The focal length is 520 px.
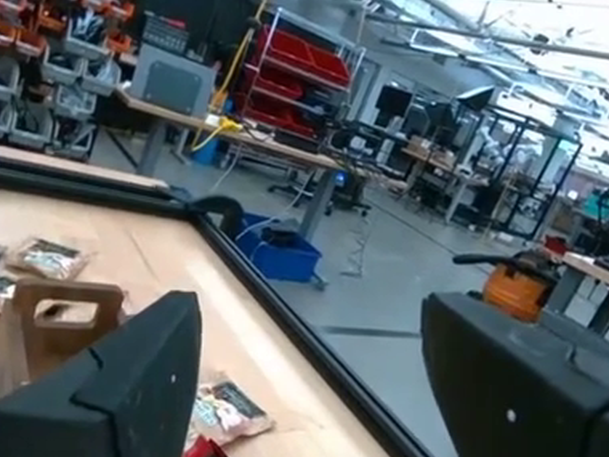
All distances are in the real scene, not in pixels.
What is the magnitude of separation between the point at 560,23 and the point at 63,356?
5.67m

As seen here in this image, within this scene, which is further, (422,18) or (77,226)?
(422,18)

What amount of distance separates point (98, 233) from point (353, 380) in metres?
0.34

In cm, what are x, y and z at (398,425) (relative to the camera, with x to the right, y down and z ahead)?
(7.8, 16.6, 44.7)

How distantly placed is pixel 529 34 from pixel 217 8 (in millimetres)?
3032

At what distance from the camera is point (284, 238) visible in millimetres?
3125

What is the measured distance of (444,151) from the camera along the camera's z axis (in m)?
5.51

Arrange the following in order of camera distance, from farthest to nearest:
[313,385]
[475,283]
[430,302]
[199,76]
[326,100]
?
[326,100], [475,283], [199,76], [313,385], [430,302]

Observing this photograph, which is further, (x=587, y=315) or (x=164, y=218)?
(x=587, y=315)

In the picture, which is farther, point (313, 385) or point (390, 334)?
point (390, 334)

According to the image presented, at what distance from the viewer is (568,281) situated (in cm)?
253.1

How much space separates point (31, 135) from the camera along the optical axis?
6.623ft

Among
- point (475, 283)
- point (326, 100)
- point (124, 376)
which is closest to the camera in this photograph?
point (124, 376)

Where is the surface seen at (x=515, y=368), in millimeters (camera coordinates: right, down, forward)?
(29, 19, 75)

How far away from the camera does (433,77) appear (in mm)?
5577

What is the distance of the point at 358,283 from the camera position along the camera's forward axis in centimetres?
346.6

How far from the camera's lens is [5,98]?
192.4 centimetres

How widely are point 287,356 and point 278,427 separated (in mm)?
109

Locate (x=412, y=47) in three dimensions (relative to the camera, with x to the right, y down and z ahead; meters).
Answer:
(1.092, -1.852, 5.332)

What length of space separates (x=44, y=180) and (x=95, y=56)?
162.3 centimetres

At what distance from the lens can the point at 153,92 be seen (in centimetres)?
218.8

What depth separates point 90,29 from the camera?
1.99 m

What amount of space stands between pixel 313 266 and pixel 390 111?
8.968ft
